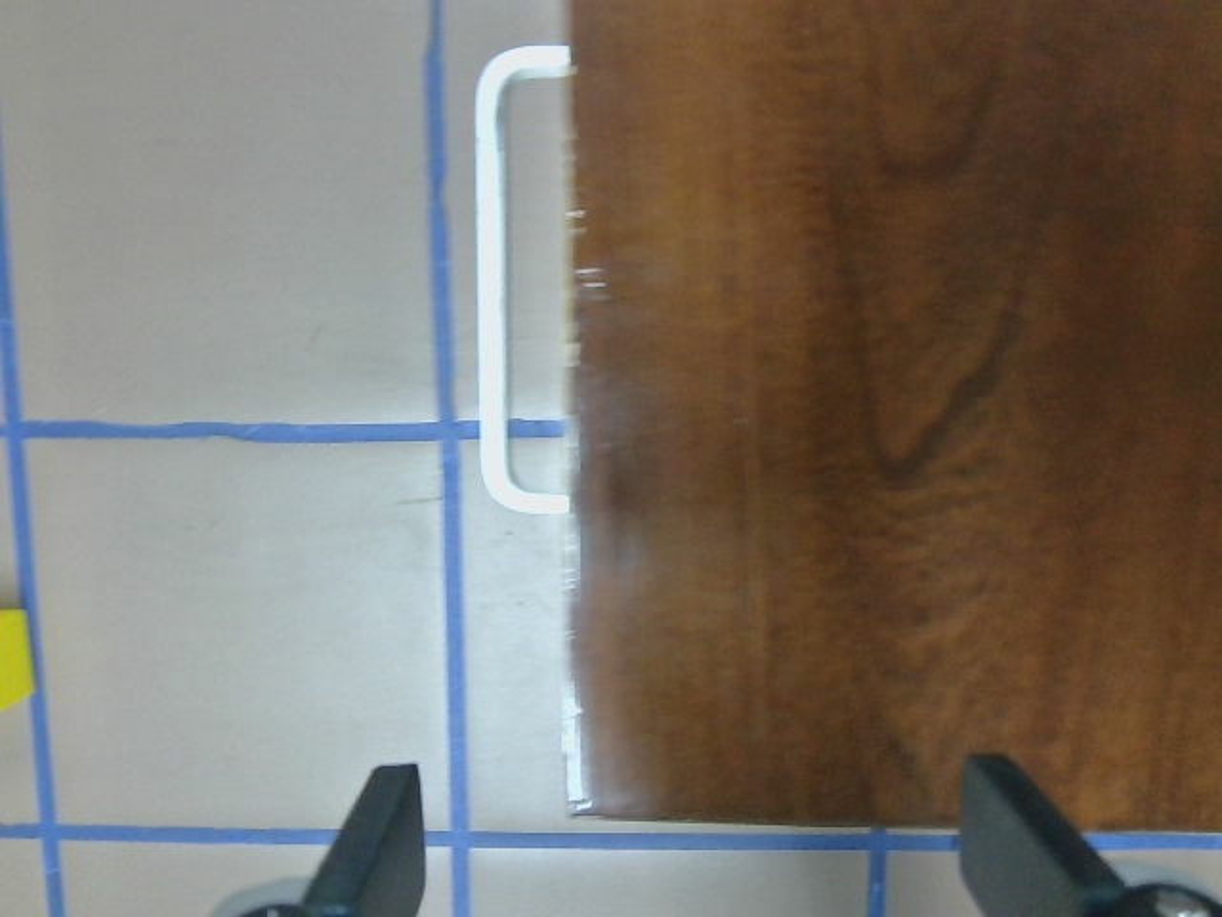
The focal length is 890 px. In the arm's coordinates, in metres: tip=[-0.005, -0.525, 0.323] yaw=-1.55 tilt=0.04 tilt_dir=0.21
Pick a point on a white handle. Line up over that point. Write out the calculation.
White handle: pixel (537, 62)
Where the gripper would land: (662, 617)
Gap right in the image ≈ -0.055 m
Gap up in the image ≈ 0.245 m
Image right, in the arm's axes = (cos(yaw), sin(yaw)) = (cos(-1.55), sin(-1.55)) = (0.021, -1.000)
Image up, in the arm's axes = (-sin(yaw), cos(yaw)) = (1.000, 0.021)
Move = gap right × image right + gap up × image up = -0.055 × (0.021, -1.000) + 0.245 × (1.000, 0.021) = (0.244, 0.060) m
New position = tip + move = (-0.005, -0.525) + (0.244, 0.060) = (0.239, -0.465) m
Distance to move = √(0.244² + 0.060²) = 0.251 m
Lined up already (within 0.02 m)? 0.251 ≥ 0.02, so no
